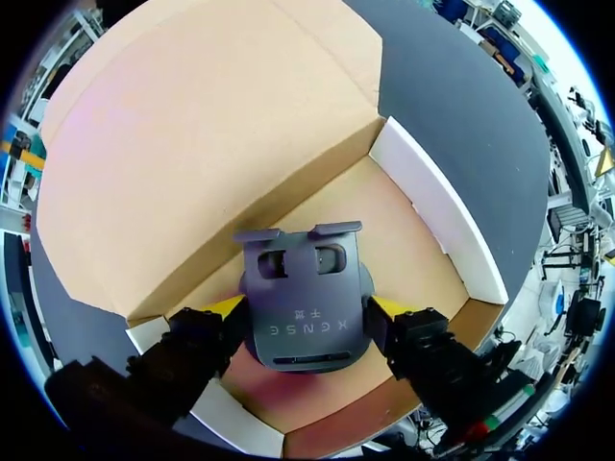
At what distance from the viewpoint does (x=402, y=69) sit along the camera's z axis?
0.466ft

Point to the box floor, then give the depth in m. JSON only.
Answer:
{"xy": [405, 240], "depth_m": 0.117}

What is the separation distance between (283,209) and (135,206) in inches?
4.90

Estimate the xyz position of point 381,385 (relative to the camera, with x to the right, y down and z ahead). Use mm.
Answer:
(51, 113, 103)

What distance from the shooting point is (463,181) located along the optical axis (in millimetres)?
127

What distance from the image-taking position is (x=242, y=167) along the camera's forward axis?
0.401 feet

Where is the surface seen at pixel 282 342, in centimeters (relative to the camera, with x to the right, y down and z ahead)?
(-1.3, 6.0, 9.0)

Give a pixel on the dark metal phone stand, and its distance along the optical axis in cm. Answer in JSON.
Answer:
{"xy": [305, 317], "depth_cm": 9.2}

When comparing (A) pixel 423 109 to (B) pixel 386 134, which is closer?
(B) pixel 386 134

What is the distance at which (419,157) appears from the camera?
86 millimetres

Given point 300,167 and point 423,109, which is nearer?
point 300,167

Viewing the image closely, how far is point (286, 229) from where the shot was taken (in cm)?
11.6

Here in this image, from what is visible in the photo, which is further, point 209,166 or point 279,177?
point 209,166

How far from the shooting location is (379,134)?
10.4 cm

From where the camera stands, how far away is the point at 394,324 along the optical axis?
2.70 inches

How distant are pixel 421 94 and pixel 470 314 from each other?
0.188 meters

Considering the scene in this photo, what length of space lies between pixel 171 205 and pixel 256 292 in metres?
0.088

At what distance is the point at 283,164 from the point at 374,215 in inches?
2.57

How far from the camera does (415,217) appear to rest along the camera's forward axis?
0.119 meters
